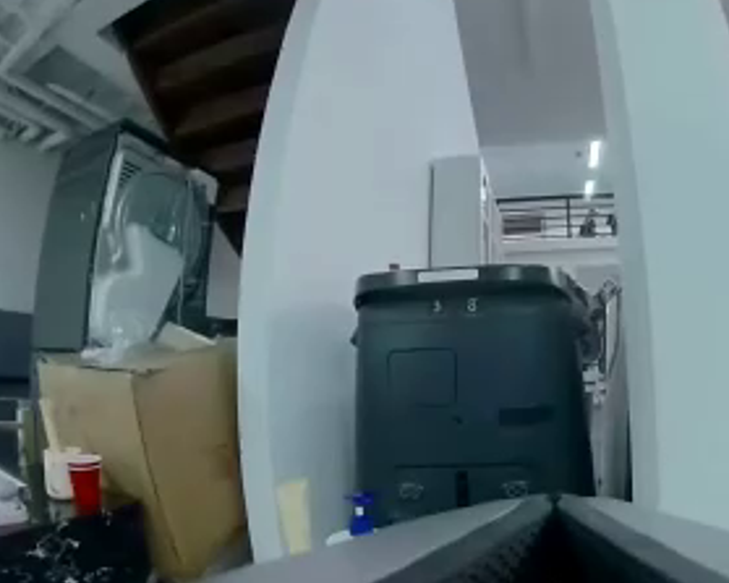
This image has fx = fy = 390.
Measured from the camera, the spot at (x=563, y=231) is 200.8 inches away.
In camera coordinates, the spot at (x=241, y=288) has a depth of 40.8 inches.
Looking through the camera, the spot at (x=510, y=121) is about 214.1 inches away.
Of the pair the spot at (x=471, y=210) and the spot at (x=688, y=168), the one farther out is the spot at (x=471, y=210).
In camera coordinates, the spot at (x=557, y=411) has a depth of 29.5 inches.
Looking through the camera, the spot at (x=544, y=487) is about 28.7 inches away.
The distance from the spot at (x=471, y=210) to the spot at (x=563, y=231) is 151.5 inches.
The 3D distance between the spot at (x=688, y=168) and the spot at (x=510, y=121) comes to 228.6 inches.
